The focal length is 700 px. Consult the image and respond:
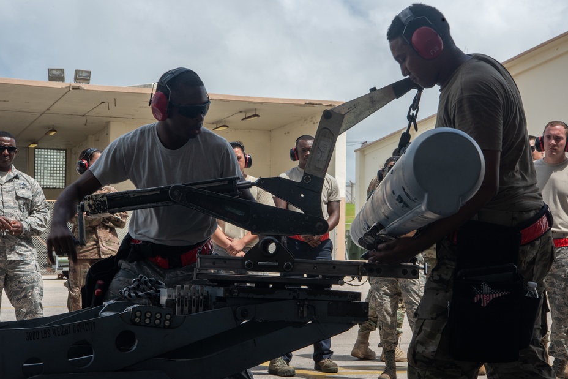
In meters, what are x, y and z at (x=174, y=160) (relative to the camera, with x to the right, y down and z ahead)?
(-0.61, -0.16, 3.87)

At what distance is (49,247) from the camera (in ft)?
10.5

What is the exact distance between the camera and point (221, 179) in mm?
3064

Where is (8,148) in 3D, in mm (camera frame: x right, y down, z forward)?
(-2727, -405, 6888)

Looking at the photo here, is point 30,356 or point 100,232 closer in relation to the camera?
point 30,356

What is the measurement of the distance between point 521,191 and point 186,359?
5.10ft

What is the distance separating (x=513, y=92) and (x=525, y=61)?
18005mm

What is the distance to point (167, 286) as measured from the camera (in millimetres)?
3760

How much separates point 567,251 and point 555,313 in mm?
619

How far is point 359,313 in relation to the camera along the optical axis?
2830 mm

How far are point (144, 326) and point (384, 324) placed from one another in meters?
3.90

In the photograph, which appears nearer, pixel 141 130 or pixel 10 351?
pixel 10 351

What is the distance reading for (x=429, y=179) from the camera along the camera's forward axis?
2.37 meters

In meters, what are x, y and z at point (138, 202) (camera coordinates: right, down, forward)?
(-0.61, 0.06, 2.94)

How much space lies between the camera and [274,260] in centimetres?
283

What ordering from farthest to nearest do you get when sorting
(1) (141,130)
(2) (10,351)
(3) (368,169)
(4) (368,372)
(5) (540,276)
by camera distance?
(3) (368,169) → (4) (368,372) → (1) (141,130) → (5) (540,276) → (2) (10,351)

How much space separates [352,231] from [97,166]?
1491 mm

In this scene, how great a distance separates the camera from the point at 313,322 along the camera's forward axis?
2.82 m

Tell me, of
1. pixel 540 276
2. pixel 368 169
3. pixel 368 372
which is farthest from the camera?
pixel 368 169

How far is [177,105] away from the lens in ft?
12.1

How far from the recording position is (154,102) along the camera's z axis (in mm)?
3708

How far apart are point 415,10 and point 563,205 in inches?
165
